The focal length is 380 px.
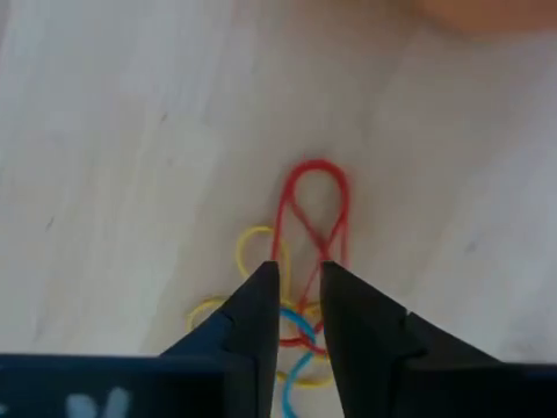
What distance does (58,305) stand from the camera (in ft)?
0.52

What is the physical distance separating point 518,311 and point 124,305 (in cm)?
16.5

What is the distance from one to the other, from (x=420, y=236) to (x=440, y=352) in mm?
98

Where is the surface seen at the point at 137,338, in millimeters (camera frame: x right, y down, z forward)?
(-62, 57, 161)

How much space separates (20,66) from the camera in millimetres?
136

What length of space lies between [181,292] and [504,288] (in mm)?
133

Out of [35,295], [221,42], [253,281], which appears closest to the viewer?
[253,281]

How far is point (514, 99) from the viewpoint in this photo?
14.2 centimetres

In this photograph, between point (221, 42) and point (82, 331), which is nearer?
point (221, 42)

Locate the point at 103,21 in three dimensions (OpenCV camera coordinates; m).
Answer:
(-0.064, -0.069, 0.133)

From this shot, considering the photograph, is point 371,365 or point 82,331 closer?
point 371,365

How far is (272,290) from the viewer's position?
85 millimetres

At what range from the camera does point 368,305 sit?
7.8cm

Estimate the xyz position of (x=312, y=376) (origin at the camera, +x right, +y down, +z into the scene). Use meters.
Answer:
(0.015, 0.074, 0.166)

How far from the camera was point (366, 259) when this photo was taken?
15.4 centimetres

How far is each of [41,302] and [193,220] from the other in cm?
7.9

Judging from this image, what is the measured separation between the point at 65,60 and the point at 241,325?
127mm

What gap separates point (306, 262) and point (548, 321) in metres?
0.10

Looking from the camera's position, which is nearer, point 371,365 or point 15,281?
point 371,365

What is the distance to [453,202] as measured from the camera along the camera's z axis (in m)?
0.15

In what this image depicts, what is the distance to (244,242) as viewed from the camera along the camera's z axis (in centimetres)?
15.2

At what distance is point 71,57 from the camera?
0.14 meters

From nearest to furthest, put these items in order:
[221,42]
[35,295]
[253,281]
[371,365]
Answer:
1. [371,365]
2. [253,281]
3. [221,42]
4. [35,295]
